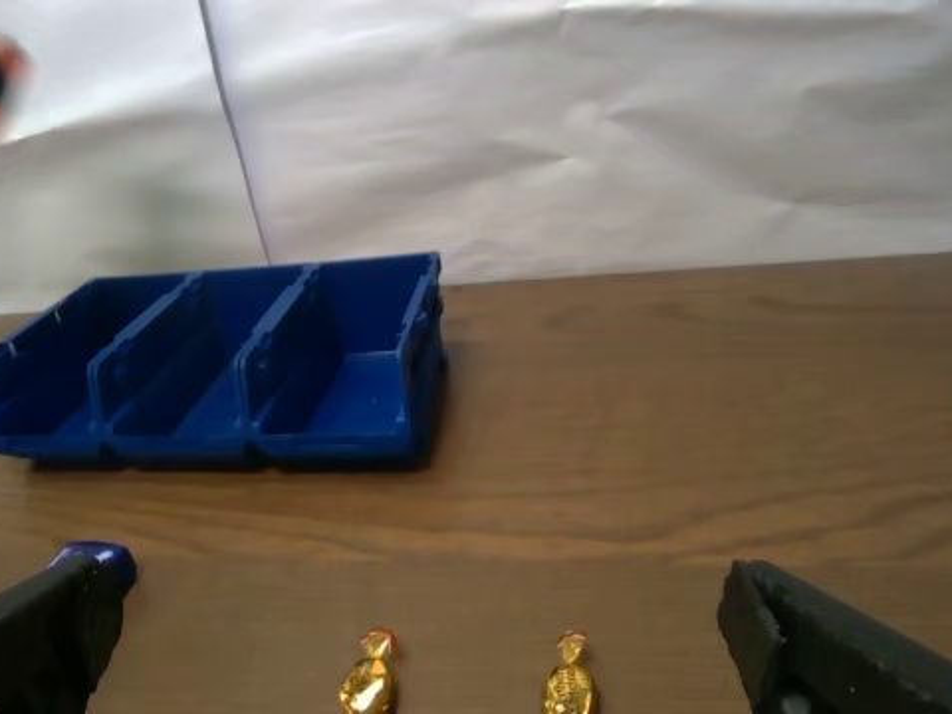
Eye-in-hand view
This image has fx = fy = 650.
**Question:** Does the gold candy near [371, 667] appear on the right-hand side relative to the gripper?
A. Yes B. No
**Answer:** B

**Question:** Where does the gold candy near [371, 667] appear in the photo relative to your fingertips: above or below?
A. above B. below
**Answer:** B

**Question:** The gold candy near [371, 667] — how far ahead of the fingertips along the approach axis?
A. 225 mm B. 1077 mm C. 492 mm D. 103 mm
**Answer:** D

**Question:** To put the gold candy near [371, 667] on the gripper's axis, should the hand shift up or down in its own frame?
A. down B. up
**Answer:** A

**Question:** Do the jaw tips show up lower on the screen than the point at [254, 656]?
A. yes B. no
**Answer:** B

